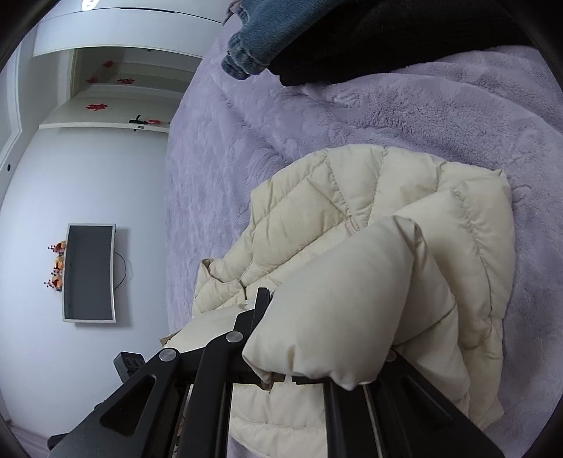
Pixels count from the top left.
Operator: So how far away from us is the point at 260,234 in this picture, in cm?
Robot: Roughly 17.9 centimetres.
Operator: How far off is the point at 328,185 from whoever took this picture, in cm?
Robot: Roughly 13.3 centimetres.
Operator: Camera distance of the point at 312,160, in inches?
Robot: Roughly 5.5 inches.
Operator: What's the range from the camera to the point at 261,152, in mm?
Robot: Roughly 224 millimetres.
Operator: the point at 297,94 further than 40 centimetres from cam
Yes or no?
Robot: No.
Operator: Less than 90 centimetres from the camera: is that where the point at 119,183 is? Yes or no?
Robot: No.
